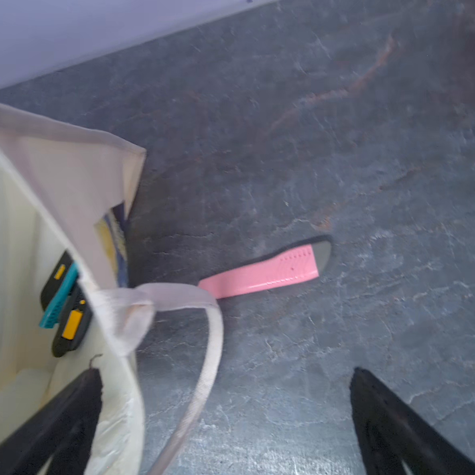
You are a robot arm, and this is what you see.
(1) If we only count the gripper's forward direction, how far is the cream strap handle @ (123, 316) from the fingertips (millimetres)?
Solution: approx. 45 millimetres
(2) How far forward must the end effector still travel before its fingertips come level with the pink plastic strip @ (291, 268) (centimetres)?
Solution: approx. 18 centimetres
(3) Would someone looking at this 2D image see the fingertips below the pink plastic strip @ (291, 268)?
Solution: yes
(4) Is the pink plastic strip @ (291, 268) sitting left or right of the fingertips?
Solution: right
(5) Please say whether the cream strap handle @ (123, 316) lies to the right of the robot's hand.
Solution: no
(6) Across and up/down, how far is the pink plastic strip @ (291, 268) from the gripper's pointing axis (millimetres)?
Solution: right 71 millimetres / down 69 millimetres
